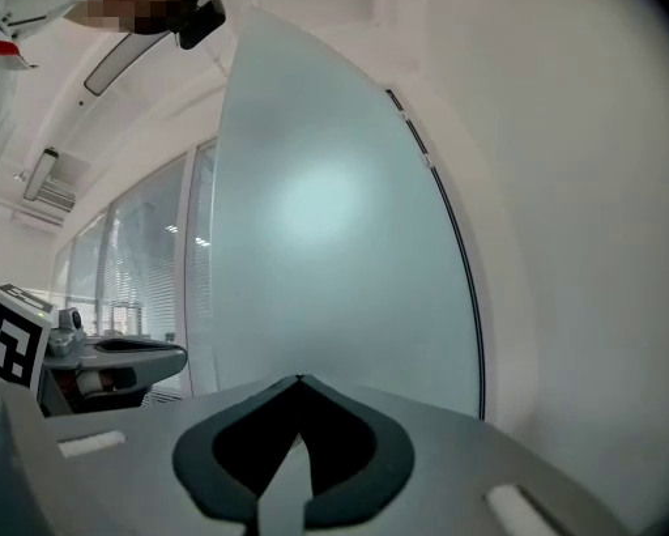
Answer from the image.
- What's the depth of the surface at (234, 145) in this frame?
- Approximately 37.4 in
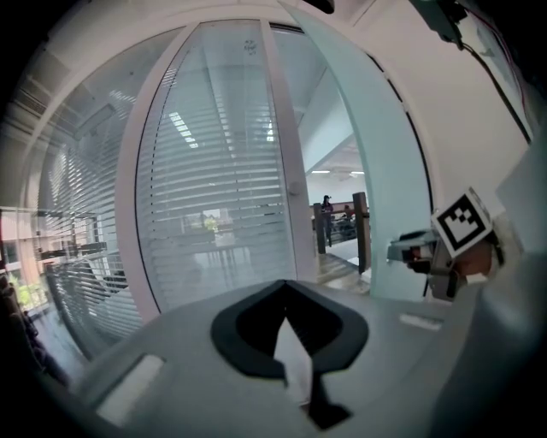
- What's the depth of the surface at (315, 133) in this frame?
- Approximately 89.3 in
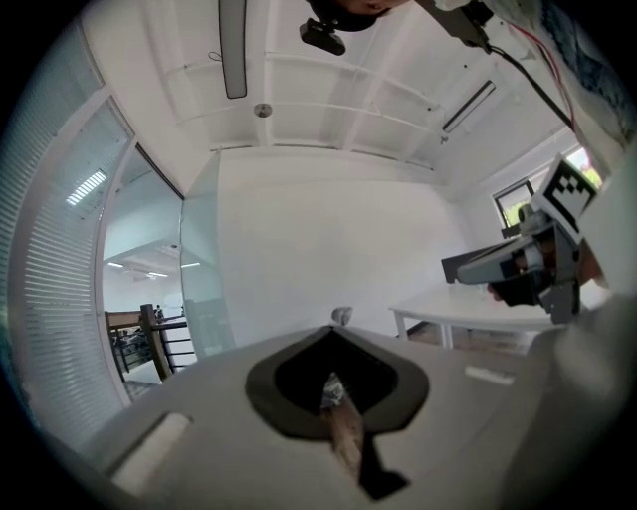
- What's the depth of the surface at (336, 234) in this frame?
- Approximately 72.1 in
